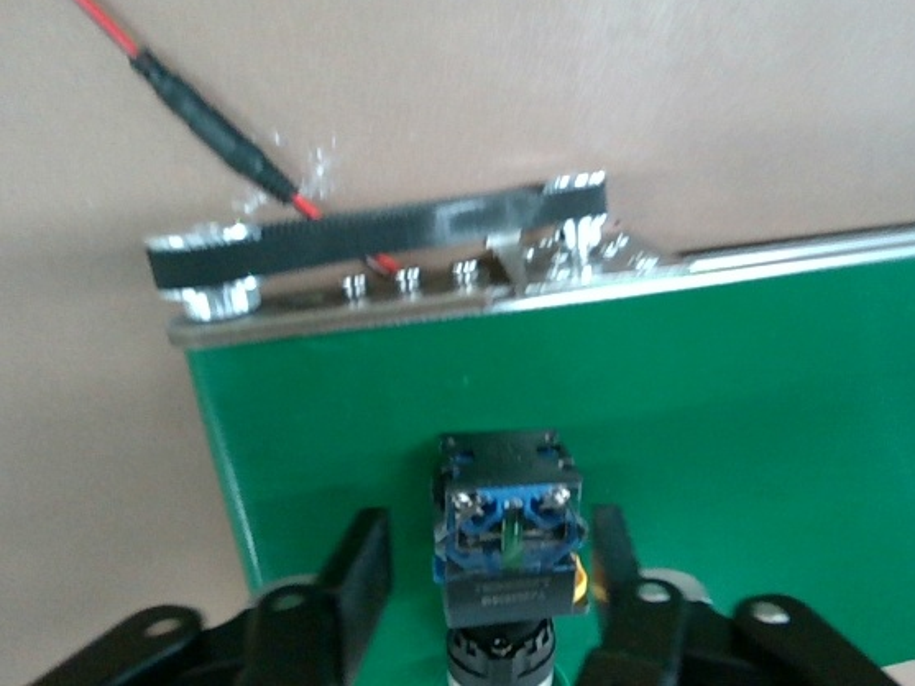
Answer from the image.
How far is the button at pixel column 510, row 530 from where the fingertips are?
2.6 centimetres.
